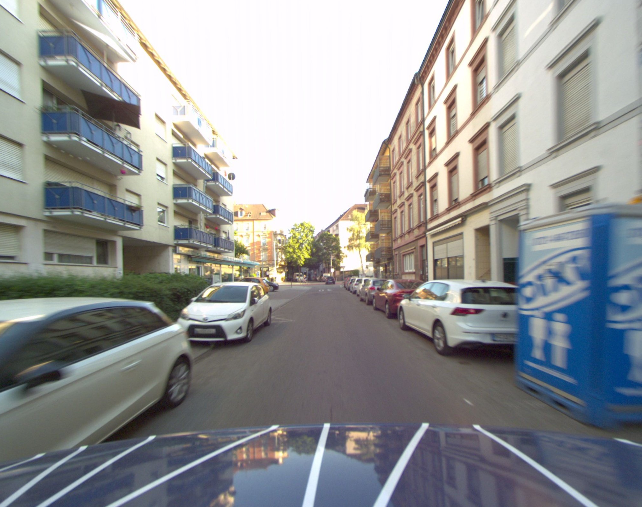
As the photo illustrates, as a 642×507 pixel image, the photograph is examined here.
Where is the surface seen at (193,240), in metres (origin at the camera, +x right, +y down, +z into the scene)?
(-8.59, -0.83, 19.96)

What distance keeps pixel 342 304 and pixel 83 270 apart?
40.0ft

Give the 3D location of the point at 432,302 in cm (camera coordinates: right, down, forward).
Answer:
(240, 106, 613)

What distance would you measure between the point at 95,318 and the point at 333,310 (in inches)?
445

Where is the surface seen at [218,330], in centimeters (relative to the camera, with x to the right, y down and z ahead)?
(-232, 175, 649)

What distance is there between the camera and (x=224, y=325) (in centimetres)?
663

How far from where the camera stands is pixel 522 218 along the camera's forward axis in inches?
370

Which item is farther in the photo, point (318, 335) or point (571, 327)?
point (318, 335)

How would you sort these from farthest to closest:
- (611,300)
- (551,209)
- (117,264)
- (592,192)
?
(117,264) > (551,209) > (592,192) > (611,300)

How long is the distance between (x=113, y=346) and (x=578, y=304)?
5111 mm

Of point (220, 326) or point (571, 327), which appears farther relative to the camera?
point (220, 326)

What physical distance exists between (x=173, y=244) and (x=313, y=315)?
40.7 feet

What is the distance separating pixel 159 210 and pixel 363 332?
690 inches

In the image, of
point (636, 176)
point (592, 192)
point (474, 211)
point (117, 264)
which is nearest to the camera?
point (636, 176)

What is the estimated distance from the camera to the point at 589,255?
2.85 metres

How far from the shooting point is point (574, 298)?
2.95 m

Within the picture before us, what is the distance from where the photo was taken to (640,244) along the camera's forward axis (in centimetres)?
272

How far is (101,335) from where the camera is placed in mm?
2731

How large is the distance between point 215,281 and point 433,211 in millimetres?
19599

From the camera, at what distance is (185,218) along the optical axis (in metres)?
22.4

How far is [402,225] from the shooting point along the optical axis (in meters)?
25.8

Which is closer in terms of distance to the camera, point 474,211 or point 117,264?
point 474,211

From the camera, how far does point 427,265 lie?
61.3 ft
